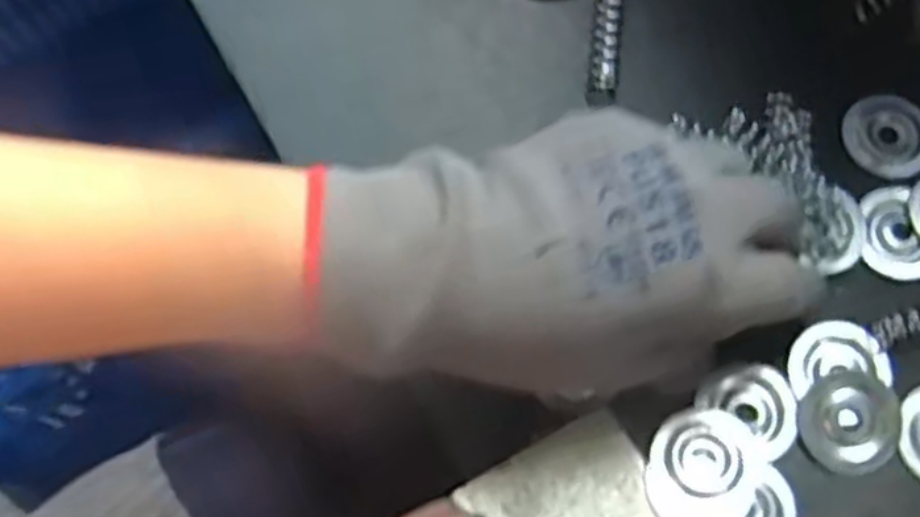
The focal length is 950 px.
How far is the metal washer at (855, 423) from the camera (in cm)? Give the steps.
Endpoints: (849, 371), (848, 475)
Actual size ≈ 3.5 cm
Apparent size = √((849 − 848)² + (475 − 371)²) = 104 px
Depth = focal length × actual size / apparent size = 950 × 3.5 / 104 = 32.0 cm
